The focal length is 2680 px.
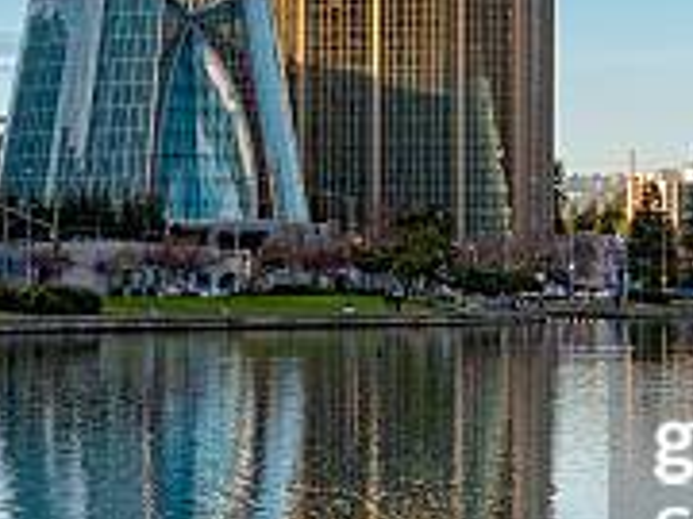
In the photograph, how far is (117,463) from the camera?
177 ft

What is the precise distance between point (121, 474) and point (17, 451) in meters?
6.07

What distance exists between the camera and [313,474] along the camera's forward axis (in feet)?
169

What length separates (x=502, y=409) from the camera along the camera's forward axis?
247 ft

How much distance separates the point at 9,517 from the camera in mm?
43039

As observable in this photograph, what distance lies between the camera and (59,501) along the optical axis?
4562 centimetres

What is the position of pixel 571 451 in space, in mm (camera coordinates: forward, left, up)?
(58724, -4945, -4227)

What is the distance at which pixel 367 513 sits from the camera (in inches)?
1731

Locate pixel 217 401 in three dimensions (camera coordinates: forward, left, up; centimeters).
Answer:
(7764, 373, -413)

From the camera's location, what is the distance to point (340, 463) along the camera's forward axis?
5460cm

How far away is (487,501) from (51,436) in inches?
707

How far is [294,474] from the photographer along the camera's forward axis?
5152cm

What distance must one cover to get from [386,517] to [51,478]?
9228 millimetres

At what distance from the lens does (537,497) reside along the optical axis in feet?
155

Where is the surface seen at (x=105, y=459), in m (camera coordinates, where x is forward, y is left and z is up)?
(55.10, 4.94, -4.11)

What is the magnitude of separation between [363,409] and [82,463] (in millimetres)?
21473
